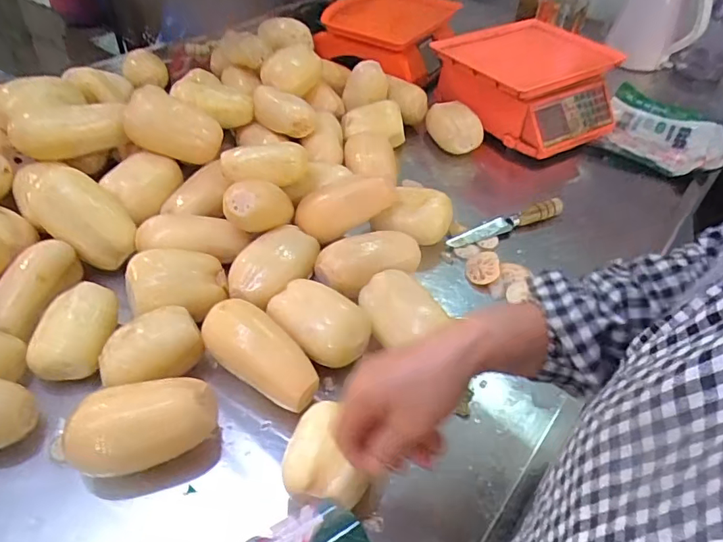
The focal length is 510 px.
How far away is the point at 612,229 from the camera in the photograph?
2.710 ft

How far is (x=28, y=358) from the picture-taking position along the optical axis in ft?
1.679

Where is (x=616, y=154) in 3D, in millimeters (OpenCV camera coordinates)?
(465, -213, 928)

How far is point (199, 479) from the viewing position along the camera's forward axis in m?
0.480

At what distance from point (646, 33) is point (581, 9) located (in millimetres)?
176

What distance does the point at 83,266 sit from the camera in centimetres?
65.4

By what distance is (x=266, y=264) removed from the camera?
0.626m

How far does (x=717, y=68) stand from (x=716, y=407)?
4.550 feet

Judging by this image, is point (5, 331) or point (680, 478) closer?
point (680, 478)

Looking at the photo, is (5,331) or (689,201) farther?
(689,201)

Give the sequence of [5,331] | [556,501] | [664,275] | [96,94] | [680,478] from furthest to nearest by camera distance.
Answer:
1. [96,94]
2. [5,331]
3. [664,275]
4. [556,501]
5. [680,478]

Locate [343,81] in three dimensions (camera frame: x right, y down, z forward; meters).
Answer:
(-0.033, -0.355, 0.952)

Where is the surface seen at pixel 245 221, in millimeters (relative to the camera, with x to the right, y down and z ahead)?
(-144, -61, 632)

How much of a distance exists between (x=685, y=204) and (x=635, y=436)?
2.638 feet

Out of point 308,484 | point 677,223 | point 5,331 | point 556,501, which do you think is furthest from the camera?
point 677,223

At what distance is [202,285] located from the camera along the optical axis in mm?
586

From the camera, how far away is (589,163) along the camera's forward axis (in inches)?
35.23

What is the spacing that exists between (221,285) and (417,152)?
0.496 meters

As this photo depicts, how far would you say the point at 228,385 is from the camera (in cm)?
56.5

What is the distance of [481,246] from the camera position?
742mm

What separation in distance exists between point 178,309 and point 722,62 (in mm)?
1360

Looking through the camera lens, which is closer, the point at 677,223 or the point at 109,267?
the point at 109,267

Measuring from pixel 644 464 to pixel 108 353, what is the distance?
0.488 metres
